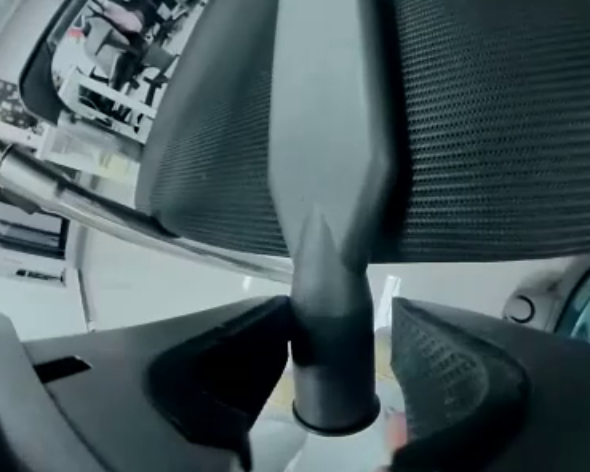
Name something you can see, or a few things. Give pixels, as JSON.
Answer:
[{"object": "nozzle", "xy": [333, 117]}]

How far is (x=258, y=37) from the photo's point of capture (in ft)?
0.567

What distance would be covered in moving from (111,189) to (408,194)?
2.905 metres

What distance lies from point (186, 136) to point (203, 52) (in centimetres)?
12.5

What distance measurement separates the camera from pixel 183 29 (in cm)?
237.2

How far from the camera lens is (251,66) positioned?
0.171m

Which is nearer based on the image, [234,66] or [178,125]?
[234,66]

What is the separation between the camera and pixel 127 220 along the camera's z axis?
249 mm

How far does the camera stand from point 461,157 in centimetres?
8.4

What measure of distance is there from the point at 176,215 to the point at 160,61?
2.860m

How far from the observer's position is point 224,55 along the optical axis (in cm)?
20.4

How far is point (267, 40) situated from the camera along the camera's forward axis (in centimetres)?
16.3

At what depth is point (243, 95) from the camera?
0.172 meters

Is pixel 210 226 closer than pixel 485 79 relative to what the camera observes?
No

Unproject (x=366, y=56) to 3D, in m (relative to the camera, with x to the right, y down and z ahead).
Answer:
(0.026, -0.068, 0.074)

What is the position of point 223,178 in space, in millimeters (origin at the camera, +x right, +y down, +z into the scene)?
(-54, -41, 175)

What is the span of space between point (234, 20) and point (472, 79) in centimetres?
27.2

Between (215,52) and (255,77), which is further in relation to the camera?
(215,52)
